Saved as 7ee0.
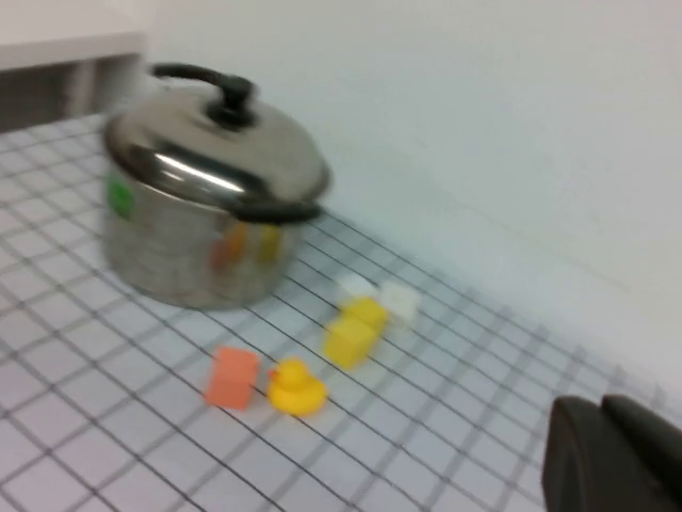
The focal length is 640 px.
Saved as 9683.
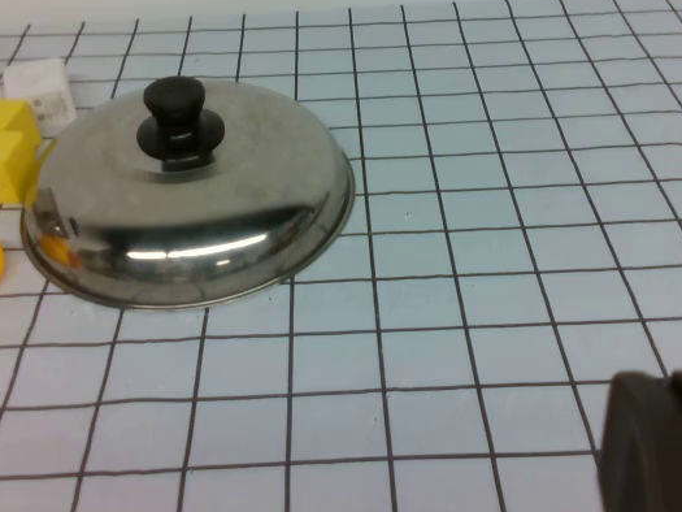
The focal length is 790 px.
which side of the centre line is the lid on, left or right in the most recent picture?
left
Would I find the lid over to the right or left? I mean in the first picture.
left
